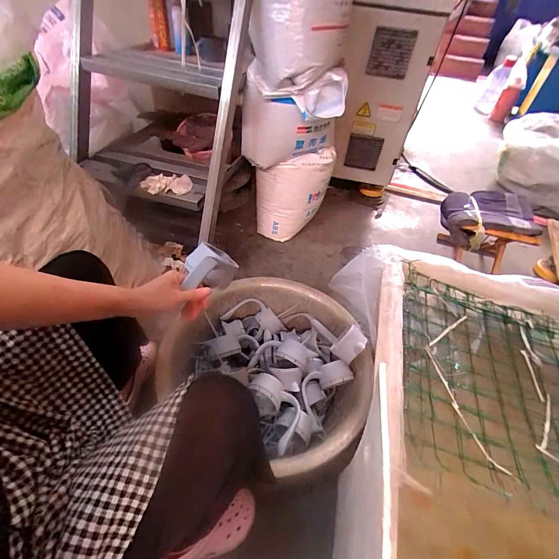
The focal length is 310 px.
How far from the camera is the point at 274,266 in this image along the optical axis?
1.329 metres

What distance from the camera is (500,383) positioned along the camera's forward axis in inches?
30.97

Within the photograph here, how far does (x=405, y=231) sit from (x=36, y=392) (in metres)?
1.532

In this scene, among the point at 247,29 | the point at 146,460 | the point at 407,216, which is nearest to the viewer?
the point at 146,460

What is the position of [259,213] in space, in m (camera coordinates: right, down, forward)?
(-0.090, -0.291, 1.394)

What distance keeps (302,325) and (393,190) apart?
3.737 ft

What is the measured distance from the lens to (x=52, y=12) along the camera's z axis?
119.3cm

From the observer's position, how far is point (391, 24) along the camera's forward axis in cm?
107.4

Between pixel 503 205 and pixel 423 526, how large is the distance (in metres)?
1.239

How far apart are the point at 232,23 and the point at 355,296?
3.743 ft

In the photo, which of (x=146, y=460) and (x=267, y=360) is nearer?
(x=146, y=460)

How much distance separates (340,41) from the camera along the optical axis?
3.378 feet

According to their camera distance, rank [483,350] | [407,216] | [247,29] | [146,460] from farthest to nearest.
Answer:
[407,216]
[247,29]
[483,350]
[146,460]

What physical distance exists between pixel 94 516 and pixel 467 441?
0.702m

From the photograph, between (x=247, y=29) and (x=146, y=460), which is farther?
(x=247, y=29)

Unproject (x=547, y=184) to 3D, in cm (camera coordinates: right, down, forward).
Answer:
(153.7, -54.2, 180.1)

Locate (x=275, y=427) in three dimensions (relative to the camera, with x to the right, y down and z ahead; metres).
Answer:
(-0.011, 0.394, 0.840)

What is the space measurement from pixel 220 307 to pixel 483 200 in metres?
1.200

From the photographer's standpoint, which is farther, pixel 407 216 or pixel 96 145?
pixel 407 216

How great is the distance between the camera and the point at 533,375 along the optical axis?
0.816 metres

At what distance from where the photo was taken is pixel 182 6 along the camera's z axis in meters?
1.116

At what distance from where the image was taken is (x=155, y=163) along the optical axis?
3.922ft

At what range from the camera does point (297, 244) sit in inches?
56.35
